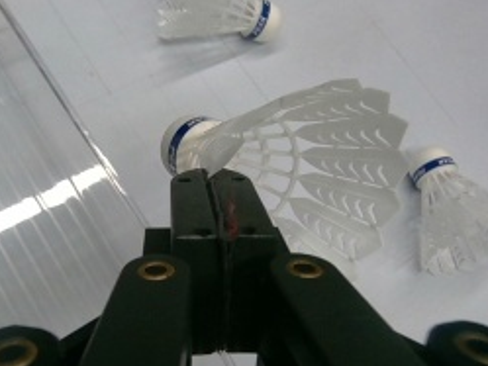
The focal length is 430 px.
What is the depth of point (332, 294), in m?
0.073
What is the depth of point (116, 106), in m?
0.262
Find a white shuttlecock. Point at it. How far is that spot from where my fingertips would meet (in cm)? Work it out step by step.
Where the fingertips would meet: at (203, 212), depth ≈ 10.8 cm
White shuttlecock: at (195, 16), depth ≈ 28.9 cm
Forward = object depth − fingertip depth = 28.9 − 10.8 = 18.1 cm
Right of the fingertips ≈ 0.2 cm
Down from the fingertips ≈ -14.2 cm
Distance = √(forward² + right² + down²) = √(18.1² + 0.2² + (-14.2)²) = 23.0 cm
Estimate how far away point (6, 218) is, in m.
0.231
